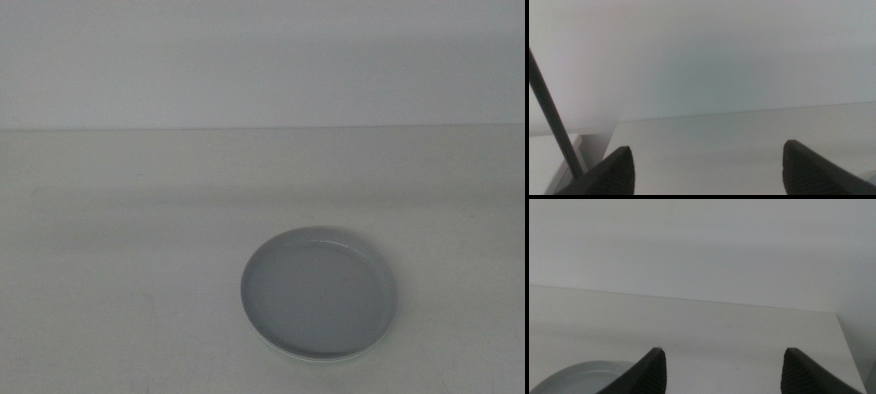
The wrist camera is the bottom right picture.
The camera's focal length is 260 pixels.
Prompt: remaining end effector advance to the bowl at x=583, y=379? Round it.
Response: About 28 centimeters.

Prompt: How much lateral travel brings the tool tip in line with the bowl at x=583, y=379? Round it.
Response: Left: 24 centimeters.

